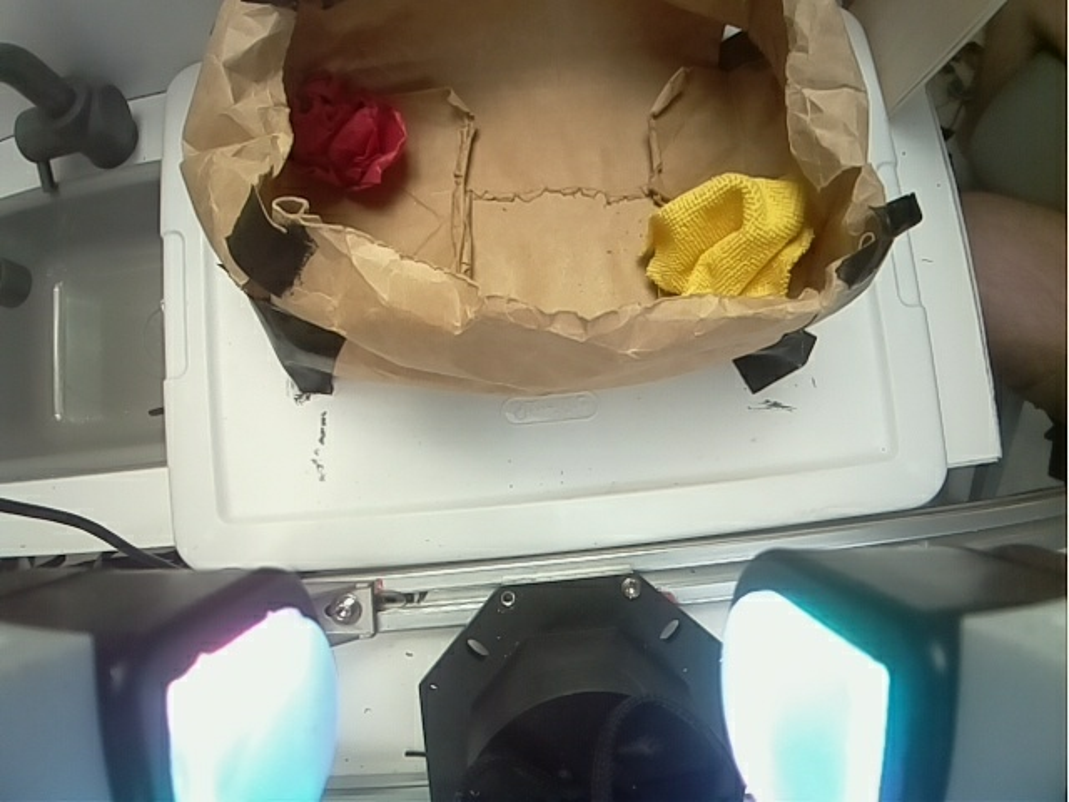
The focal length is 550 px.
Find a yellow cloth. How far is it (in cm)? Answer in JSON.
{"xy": [729, 238], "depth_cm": 23.5}
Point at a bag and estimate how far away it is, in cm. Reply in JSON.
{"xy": [488, 213], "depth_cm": 29.1}
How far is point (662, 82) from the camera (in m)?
0.292
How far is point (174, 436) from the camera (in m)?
0.282
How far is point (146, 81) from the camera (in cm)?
30.5
